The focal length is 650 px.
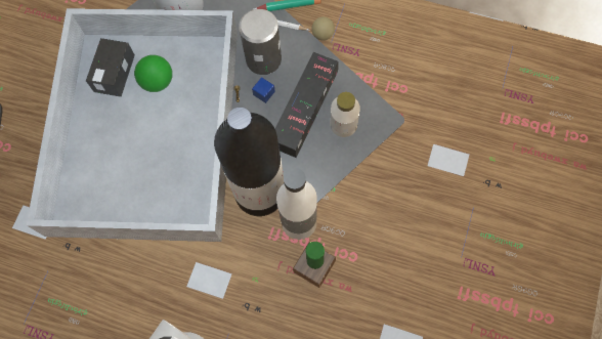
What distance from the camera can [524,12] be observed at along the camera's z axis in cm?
147.5

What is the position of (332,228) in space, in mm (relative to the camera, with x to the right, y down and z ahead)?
(52, 99, 1093)

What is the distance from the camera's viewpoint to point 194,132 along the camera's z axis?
3.775ft

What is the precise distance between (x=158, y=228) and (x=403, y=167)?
426mm

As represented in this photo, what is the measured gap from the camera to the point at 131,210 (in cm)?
110.6

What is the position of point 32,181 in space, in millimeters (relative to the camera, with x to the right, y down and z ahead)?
(-470, 22, 1133)

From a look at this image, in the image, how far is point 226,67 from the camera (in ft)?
3.646

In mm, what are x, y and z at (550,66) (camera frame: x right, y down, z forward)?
(452, -188, 1183)

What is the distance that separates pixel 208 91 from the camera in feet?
3.861

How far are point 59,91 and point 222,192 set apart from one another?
0.334 metres

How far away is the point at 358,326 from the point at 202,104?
47.1 centimetres

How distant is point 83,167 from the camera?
3.720ft

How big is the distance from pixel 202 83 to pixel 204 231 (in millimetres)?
301

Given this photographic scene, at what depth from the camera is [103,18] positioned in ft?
3.833

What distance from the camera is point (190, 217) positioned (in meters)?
1.099

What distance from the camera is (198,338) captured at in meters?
1.005
